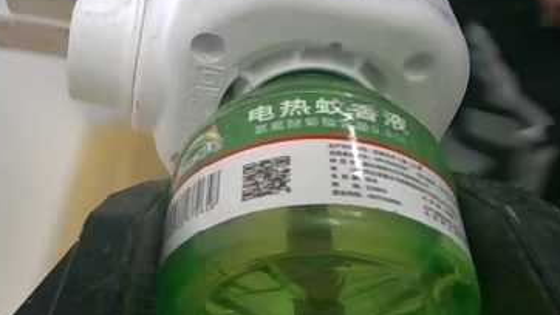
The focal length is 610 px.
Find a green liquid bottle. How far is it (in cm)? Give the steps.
Position in the image: (319, 274)
Edges: (166, 234), (463, 234)
Size in the image = 463 - 166 = 297 px
Physical size: about 3.7 cm
Distance = focal length * physical size / size in the image = 610 * 3.7 / 297 = 7.6 cm
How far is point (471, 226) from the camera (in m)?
0.081
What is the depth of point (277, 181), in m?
0.072
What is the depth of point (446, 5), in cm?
10.9
